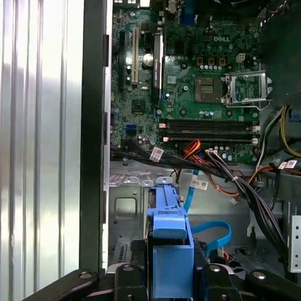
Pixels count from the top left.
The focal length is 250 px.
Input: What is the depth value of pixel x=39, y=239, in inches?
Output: 15.8 inches
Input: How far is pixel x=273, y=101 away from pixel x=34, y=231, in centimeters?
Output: 42.7 centimeters
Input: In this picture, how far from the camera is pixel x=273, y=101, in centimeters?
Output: 37.2 centimeters
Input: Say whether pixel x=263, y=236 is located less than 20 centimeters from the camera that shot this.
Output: no
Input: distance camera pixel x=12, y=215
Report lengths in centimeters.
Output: 40.2 centimeters
